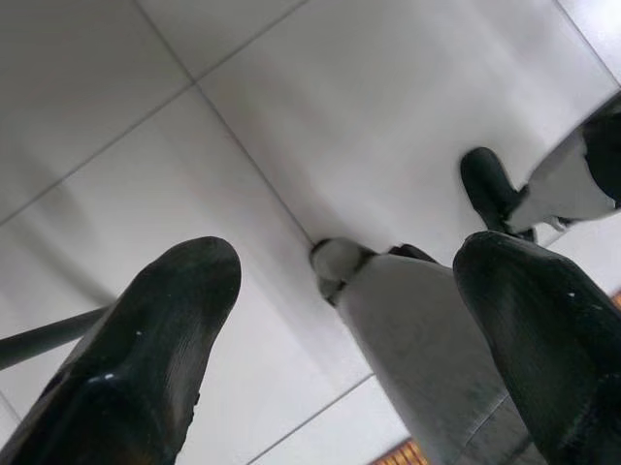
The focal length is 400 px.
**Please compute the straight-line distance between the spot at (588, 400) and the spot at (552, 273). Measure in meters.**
Roughly 0.022 meters.

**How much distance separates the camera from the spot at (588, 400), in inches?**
It's 2.3 inches away.

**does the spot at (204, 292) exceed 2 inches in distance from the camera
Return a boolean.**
true

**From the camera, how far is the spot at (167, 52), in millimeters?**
Estimated at 624 millimeters.

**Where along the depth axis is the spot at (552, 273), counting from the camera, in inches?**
Around 2.8 inches.

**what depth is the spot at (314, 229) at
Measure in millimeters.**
About 624 millimeters from the camera.

